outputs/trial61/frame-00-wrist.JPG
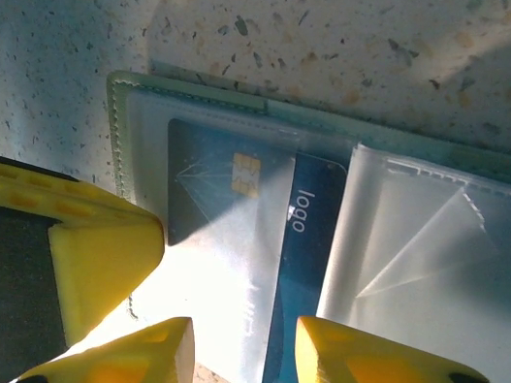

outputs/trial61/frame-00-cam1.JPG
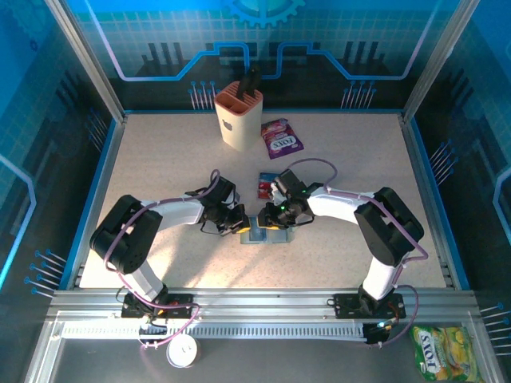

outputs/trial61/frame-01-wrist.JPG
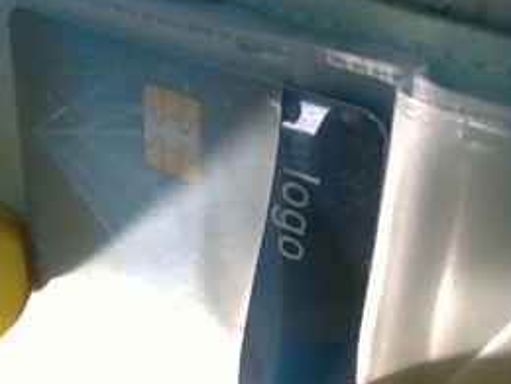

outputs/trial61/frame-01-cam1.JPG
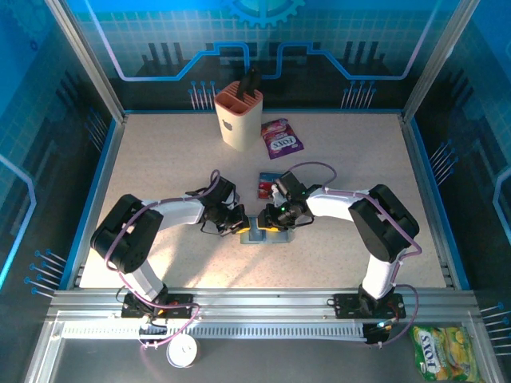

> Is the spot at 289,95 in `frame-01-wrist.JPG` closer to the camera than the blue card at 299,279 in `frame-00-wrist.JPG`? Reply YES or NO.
YES
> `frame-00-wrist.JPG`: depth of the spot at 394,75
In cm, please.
8.0
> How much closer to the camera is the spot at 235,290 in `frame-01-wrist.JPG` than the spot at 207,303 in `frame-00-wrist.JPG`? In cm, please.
3.4
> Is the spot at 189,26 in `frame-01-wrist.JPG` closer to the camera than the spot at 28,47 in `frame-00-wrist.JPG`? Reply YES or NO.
YES
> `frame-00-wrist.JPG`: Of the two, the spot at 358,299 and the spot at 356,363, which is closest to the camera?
spot at 356,363
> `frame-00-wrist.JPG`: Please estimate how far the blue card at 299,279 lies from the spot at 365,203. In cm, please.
3.0
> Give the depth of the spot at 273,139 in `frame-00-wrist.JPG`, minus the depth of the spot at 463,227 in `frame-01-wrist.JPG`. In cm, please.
2.3
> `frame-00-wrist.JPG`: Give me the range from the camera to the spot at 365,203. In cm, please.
8.8
